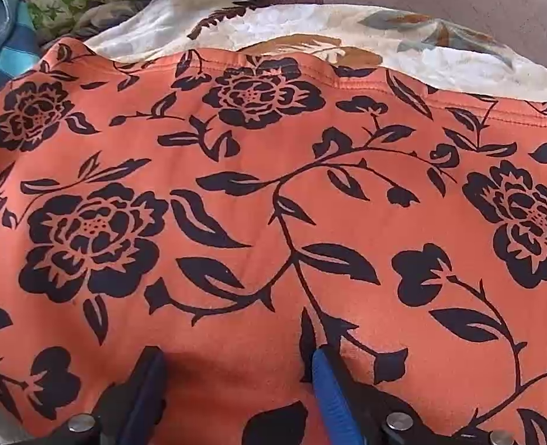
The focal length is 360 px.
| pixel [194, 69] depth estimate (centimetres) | 23.9 |
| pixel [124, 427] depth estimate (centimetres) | 7.0 |
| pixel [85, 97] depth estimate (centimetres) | 24.0 |
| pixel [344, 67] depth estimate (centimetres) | 22.5 |
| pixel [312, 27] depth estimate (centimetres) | 34.5 |
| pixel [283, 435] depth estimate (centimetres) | 9.5 |
